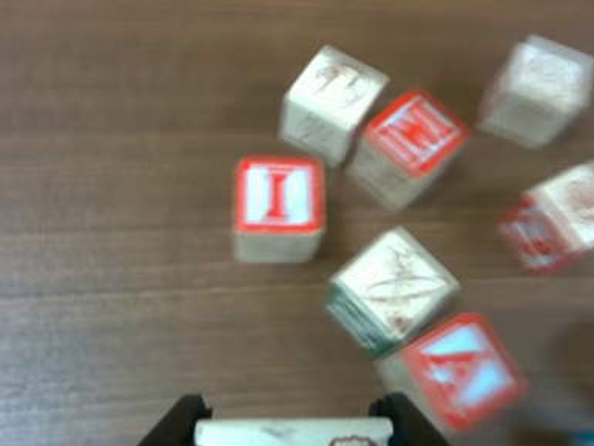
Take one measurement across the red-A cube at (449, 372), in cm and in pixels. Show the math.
Physical span: about 3.3 cm
Endpoints: (425, 334), (481, 421)
Apparent span = sqrt((481 - 425)^2 + (421 - 334)^2) = 103 px
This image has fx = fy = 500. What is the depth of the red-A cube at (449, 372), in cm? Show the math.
Depth = focal length * physical span / apparent span = 500 * 3.3 / 103 = 16.0 cm
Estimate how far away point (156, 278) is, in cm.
19.9
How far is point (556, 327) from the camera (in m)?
0.21
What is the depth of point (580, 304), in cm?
21.1
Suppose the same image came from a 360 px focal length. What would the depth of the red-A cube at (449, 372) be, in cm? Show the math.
Depth = focal length * physical span / apparent span = 360 * 3.3 / 103 = 11.5 cm
